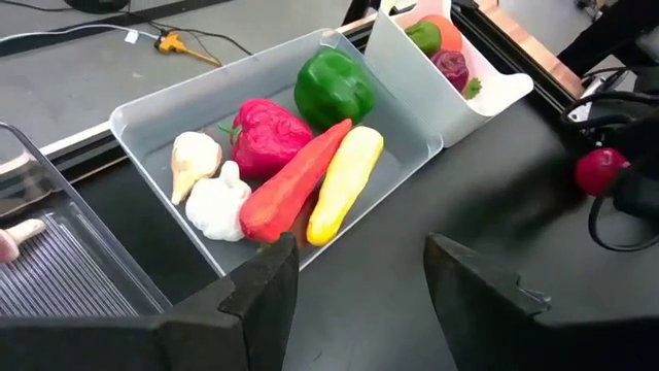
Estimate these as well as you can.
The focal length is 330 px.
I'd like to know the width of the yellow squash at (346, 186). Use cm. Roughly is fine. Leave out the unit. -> 3
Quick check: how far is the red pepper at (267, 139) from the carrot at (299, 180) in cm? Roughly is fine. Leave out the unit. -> 5
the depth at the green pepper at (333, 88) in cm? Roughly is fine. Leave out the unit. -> 33
